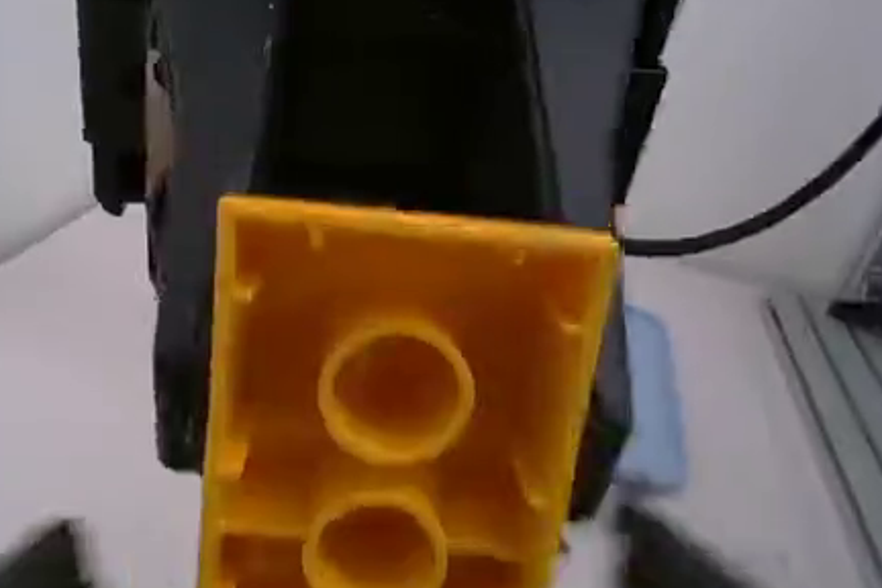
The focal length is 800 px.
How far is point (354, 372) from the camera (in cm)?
6.6
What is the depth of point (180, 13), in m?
0.094
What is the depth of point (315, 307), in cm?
6.4
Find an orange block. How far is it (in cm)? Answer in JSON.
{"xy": [405, 356], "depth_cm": 6.5}
